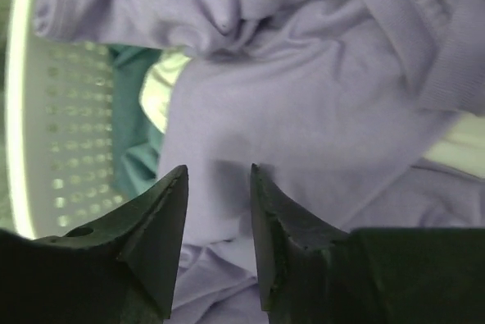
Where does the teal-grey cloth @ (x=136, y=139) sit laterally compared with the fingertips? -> Left by 61 millimetres
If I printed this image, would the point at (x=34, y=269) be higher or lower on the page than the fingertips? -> Lower
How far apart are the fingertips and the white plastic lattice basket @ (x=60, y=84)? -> About 124 millimetres
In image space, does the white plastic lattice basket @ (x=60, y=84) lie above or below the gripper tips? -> Above
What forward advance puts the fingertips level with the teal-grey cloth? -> About 62 millimetres
